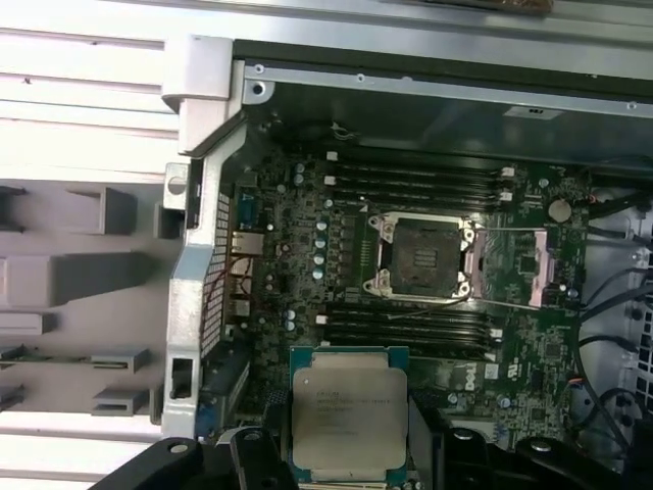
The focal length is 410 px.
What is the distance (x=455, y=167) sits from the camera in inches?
13.74

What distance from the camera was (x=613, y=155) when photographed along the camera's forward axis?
310 mm

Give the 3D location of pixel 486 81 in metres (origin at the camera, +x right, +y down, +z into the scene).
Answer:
(0.080, -0.085, 0.200)

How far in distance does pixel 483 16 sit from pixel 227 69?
295mm

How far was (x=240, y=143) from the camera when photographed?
213 mm

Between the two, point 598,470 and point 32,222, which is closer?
point 598,470

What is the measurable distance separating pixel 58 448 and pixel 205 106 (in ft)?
1.166

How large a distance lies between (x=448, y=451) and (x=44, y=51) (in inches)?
17.62

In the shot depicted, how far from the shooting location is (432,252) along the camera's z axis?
0.350m

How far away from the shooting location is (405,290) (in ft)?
1.151

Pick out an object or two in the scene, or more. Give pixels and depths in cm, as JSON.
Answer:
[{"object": "empty socket", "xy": [422, 257], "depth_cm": 35.0}, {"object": "cpu", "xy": [349, 406], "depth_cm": 15.0}]

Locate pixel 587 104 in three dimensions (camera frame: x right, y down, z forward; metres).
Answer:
(0.133, -0.074, 0.202)

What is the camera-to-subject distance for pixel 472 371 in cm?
35.5

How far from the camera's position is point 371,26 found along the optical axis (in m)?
0.368

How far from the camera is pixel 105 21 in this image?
1.183ft

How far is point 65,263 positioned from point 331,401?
181 mm

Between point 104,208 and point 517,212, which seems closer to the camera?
point 104,208

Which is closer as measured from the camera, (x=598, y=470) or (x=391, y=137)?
(x=598, y=470)
